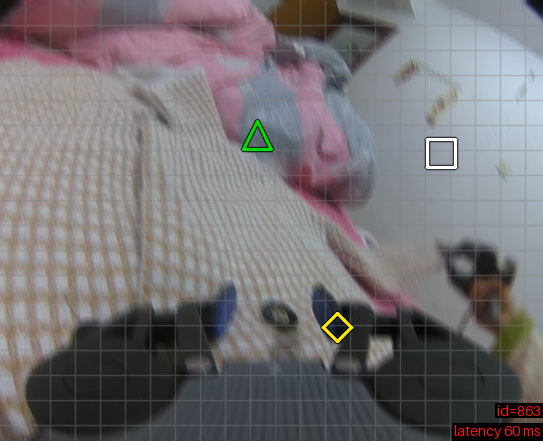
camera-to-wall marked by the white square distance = 1.27 m
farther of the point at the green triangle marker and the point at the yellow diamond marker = the point at the green triangle marker
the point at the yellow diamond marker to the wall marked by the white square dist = 1.64 m
